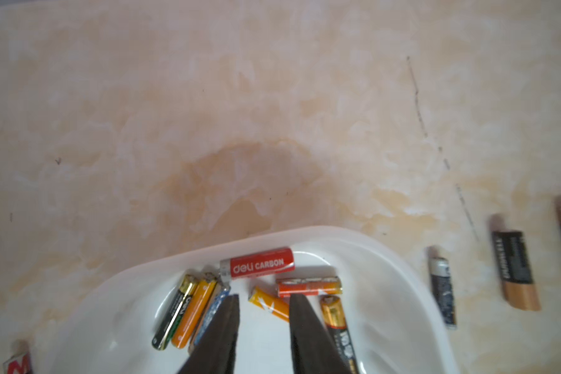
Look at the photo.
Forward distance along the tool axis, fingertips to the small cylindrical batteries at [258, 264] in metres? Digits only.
0.039
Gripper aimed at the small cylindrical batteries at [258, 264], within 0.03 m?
yep
